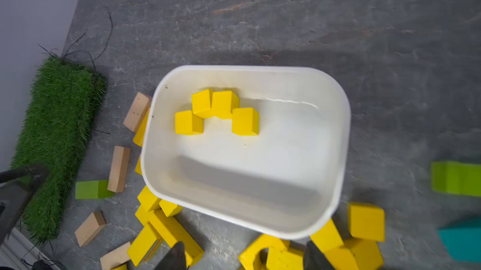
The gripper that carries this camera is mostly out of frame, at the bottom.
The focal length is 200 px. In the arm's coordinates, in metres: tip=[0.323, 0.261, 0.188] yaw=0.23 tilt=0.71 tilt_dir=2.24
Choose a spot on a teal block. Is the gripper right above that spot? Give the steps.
Teal block: at (471, 240)
Going straight down, the gripper lands at: (289, 206)
Gap right in the image ≈ 0.167 m
Gap up in the image ≈ -0.020 m
Image right, in the arm's axes = (cos(yaw), sin(yaw)) = (cos(0.23), sin(0.23)) = (0.974, 0.228)
Image up, in the arm's axes = (-sin(yaw), cos(yaw)) = (-0.228, 0.974)
Move = gap right * image right + gap up * image up = 0.167 * (0.974, 0.228) + (-0.020) * (-0.228, 0.974) = (0.167, 0.019) m
Target = tip + move = (0.323, 0.261) + (0.167, 0.019) = (0.490, 0.280) m
Length of the move = sqrt(0.167^2 + 0.019^2) = 0.168 m
Lined up (within 0.02 m)? 0.168 >= 0.02, so no
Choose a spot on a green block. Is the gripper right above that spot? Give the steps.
Green block: at (89, 189)
Going straight down, the gripper lands at: (289, 206)
Gap right in the image ≈ -0.338 m
Gap up in the image ≈ 0.011 m
Image right, in the arm's axes = (cos(yaw), sin(yaw)) = (cos(0.23), sin(0.23)) = (0.974, 0.228)
Image up, in the arm's axes = (-sin(yaw), cos(yaw)) = (-0.228, 0.974)
Move = gap right * image right + gap up * image up = -0.338 * (0.974, 0.228) + 0.011 * (-0.228, 0.974) = (-0.332, -0.066) m
Target = tip + move = (0.323, 0.261) + (-0.332, -0.066) = (-0.009, 0.195) m
Length of the move = sqrt((-0.332)^2 + (-0.066)^2) = 0.338 m
Lined up (within 0.02 m)? 0.338 >= 0.02, so no
